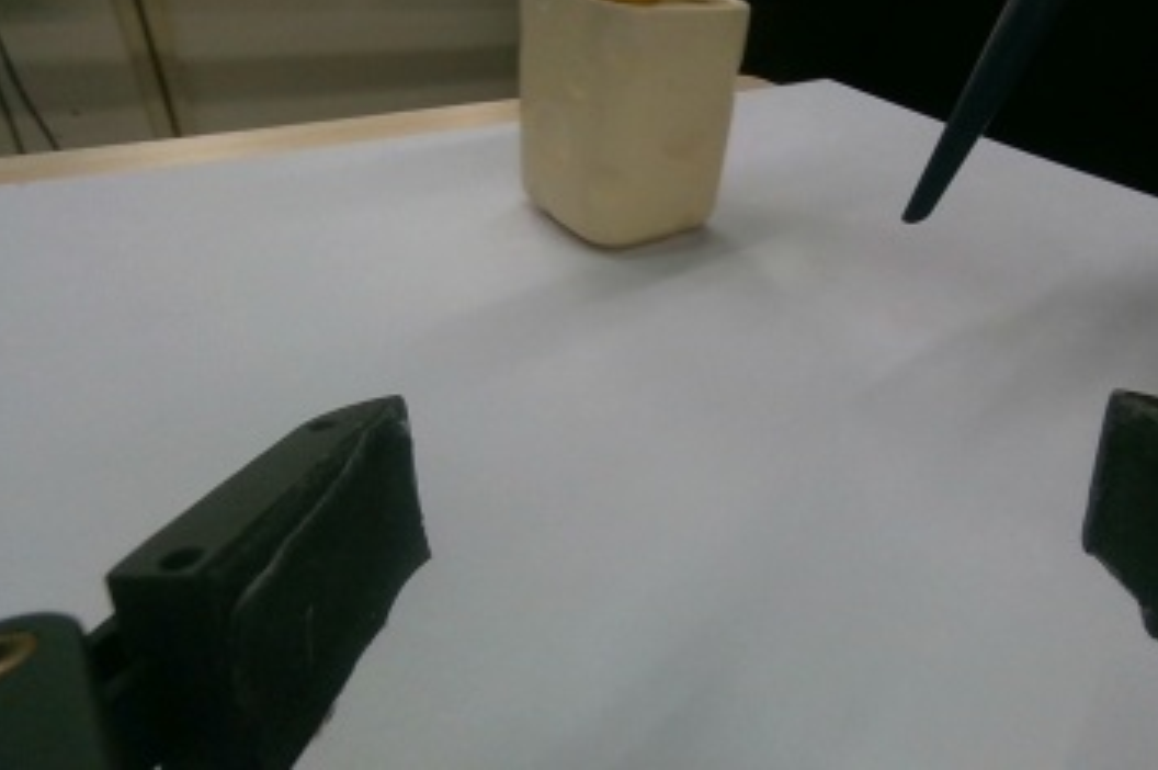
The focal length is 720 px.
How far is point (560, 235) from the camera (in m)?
0.348
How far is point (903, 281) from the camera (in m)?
0.358
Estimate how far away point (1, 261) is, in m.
0.271
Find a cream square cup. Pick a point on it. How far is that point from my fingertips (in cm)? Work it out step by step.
Where the fingertips would meet: pixel (742, 423), depth: about 11.4 cm
Cream square cup: pixel (629, 67), depth: about 28.6 cm
Forward = object depth - fingertip depth = 28.6 - 11.4 = 17.2 cm
Right of the fingertips: about -3.0 cm
Down from the fingertips: about -13.1 cm
Total distance = sqrt(forward^2 + right^2 + down^2) = sqrt(17.2^2 + (-3.0)^2 + (-13.1)^2) = 21.8 cm
